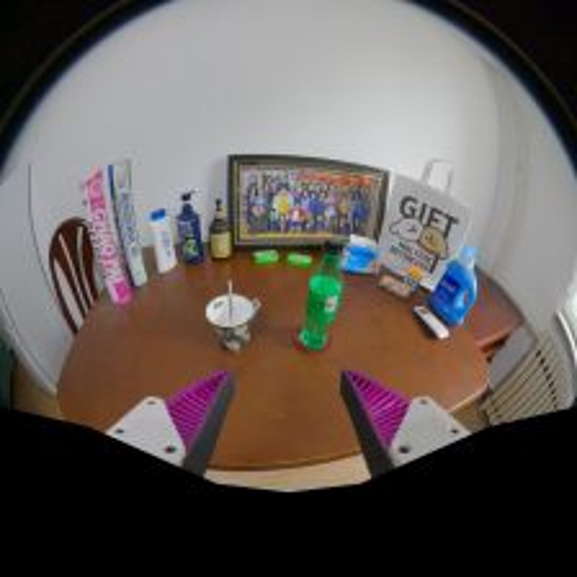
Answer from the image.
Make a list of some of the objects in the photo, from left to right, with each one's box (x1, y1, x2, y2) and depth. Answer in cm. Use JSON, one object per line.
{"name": "white bottle", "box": [149, 209, 175, 273], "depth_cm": 58.0}
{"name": "dark blue pump bottle", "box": [178, 191, 203, 263], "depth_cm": 63.4}
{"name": "patterned mug", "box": [206, 294, 260, 353], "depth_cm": 47.6}
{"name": "brown pump bottle", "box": [209, 198, 232, 258], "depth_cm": 70.6}
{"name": "framed group photo", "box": [229, 155, 389, 250], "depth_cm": 76.4}
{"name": "small green box", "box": [252, 250, 278, 263], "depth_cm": 76.4}
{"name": "small green box", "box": [286, 252, 312, 268], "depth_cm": 75.8}
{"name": "green soda bottle", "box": [299, 240, 343, 350], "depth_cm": 37.4}
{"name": "white gift bag", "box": [379, 160, 471, 291], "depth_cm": 64.5}
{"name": "white remote control", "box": [415, 307, 448, 340], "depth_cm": 58.3}
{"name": "blue detergent bottle", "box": [430, 245, 477, 327], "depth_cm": 55.1}

